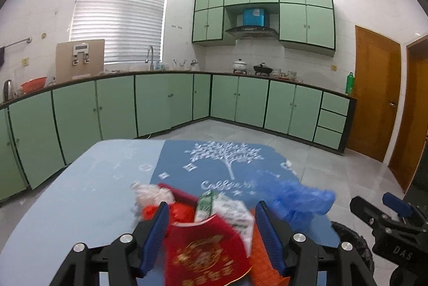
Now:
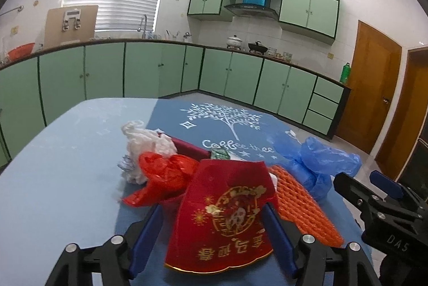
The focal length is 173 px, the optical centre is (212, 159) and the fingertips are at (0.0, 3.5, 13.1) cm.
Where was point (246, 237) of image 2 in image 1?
[216, 270]
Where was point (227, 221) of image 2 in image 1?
[195, 262]
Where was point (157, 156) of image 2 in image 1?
[156, 208]
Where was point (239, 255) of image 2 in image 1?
[214, 281]
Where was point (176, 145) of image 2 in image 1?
[174, 195]
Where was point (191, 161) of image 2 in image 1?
[184, 208]
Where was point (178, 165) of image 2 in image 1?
[173, 212]
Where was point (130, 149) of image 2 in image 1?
[137, 201]
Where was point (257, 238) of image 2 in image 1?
[226, 268]
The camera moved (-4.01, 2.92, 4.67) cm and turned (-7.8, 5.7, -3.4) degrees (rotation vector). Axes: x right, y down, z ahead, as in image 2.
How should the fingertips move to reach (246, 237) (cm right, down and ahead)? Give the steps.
Match in image 1: (216, 270)
Lens distortion: too large to triangulate
Depth by eye ≈ 11.1 cm
Right of the camera ≈ 2.4 cm
Down from the camera ≈ 5.5 cm
From the fingertips = (right, down, depth) - fingertips = (2.4, 5.5, 11.1) - (0.0, 3.5, 13.1) = (2.4, 2.0, -2.0) cm
Would closing now pinch that exact spot? maybe
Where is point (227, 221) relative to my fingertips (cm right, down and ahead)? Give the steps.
Match in image 1: (195, 262)
Lens distortion: large, but it mostly cancels out here
Corrected for the turn = (195, 262) rotated by (7.8, -5.7, 3.4) degrees = (174, 232)
Parallax in x = 174 - 227 = -53 px
Pixels from centre = 174 - 212 = -38 px
Depth = (focal length * move right - pixels from centre * move ahead) / parallax = (173 * (-4.01) - (-38) * 4.67) / (-53) = (-693.73 - (-177.46)) / (-53) = -516.27 / (-53) = 9.7 cm
Right of the camera ≈ 0.9 cm
Down from the camera ≈ 3.7 cm
From the fingertips = (right, down, depth) - fingertips = (0.9, 3.7, 9.7) - (0.0, 3.5, 13.1) = (0.9, 0.2, -3.4) cm
Would closing now pinch that exact spot? maybe
